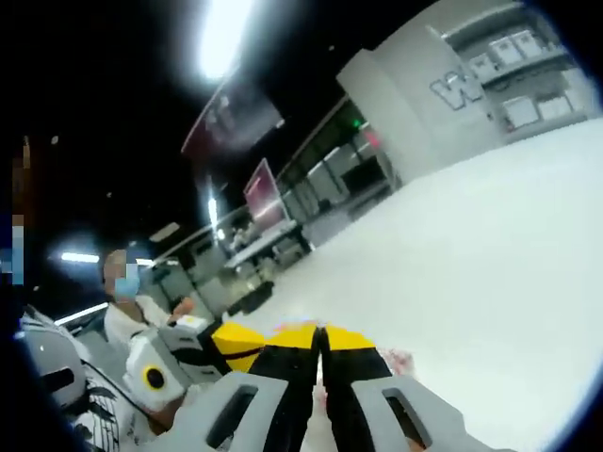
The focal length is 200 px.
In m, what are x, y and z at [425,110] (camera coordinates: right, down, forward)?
(1.490, -1.689, 2.016)

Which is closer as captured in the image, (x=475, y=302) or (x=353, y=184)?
(x=475, y=302)

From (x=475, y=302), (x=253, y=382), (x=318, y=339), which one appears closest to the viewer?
(x=253, y=382)

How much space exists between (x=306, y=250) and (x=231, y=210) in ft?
14.441

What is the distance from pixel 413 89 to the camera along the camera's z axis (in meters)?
1.956

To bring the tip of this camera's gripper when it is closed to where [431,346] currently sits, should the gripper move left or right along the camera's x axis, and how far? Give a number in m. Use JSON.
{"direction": "right", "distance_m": 0.088}

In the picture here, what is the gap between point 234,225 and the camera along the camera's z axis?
15.426 feet

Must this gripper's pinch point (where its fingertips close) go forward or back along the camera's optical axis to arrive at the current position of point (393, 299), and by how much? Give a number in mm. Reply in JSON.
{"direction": "forward", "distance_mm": 101}

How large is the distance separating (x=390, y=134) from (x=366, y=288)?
2782mm

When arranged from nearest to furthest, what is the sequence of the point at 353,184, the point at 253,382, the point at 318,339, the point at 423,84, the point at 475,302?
the point at 253,382, the point at 318,339, the point at 475,302, the point at 423,84, the point at 353,184

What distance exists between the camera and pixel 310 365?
0.068 meters

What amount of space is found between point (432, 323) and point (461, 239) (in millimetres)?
166

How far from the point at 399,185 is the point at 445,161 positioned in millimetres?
798

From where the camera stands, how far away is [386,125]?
239.1cm

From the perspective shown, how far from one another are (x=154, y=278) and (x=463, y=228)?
5670 mm

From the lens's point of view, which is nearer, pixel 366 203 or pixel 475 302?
pixel 475 302

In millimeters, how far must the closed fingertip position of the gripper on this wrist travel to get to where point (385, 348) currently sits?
84

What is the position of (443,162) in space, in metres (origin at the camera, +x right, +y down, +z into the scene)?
(1.714, -0.973, 2.152)

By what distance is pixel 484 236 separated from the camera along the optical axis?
21.0 centimetres

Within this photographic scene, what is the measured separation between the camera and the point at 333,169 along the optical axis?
4267 mm

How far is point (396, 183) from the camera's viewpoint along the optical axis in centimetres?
268.4

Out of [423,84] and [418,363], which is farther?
[423,84]

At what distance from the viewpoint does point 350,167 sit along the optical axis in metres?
3.971

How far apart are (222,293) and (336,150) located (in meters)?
3.871

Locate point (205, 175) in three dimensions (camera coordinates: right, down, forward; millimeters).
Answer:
(-511, -276, 796)

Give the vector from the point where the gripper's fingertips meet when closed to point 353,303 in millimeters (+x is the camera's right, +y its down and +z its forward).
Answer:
(44, 44, 144)

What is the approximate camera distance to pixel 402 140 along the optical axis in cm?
233.8
